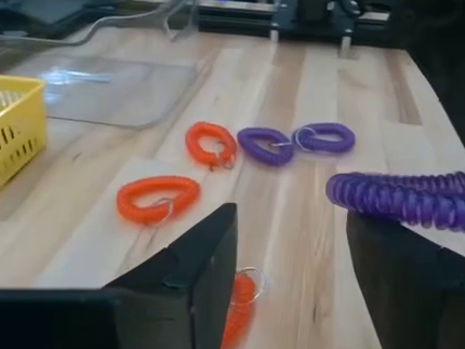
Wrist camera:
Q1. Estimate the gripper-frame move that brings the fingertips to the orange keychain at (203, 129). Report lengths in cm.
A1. It's 6.8 cm left, 3.1 cm down and 22.9 cm forward.

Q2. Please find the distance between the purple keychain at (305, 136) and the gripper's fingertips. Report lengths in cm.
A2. Looks like 22.8 cm.

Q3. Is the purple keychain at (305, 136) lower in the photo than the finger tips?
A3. No.

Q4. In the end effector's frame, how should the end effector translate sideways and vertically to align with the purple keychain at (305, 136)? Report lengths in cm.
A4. The in-plane displacement from the gripper axis to the purple keychain at (305, 136) amounts to 2.9 cm right and 3.7 cm down.

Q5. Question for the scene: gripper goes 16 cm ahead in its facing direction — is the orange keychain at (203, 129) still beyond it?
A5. yes

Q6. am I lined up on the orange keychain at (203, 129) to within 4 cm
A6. no

